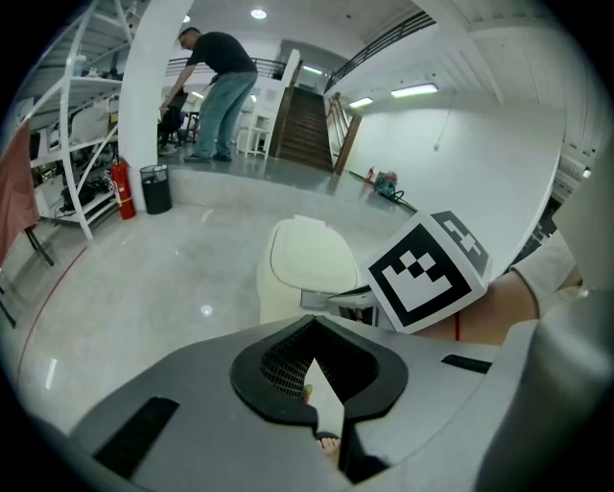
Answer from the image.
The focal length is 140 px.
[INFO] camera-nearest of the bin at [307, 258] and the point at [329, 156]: the bin at [307, 258]
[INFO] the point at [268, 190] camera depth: 1078 mm
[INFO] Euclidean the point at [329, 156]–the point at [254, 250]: 3006 mm
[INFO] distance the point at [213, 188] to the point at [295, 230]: 1013 mm
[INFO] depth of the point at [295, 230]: 375 mm
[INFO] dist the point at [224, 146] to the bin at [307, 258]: 1672 mm
